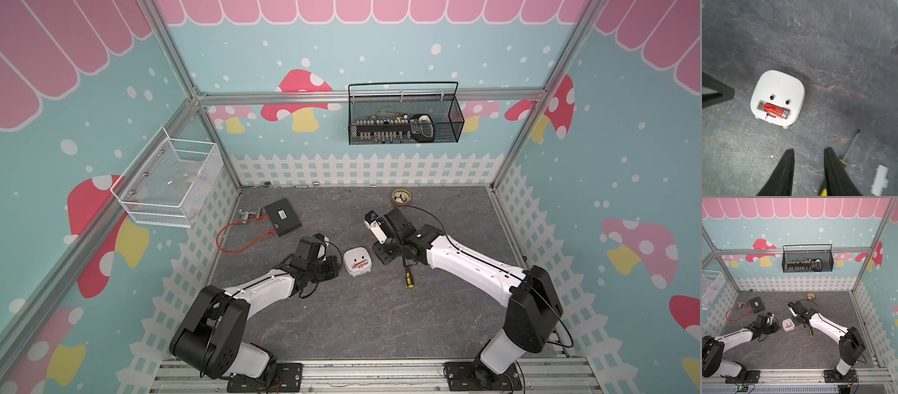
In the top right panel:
Q1. How far should the jaws open to grab the alarm at (777, 85), in cm? Digits only.
A1. 9.1

Q2. If I'm looking through this camera, how far away is the red-orange battery at (775, 110), in cm? Digits only.
A2. 19.5

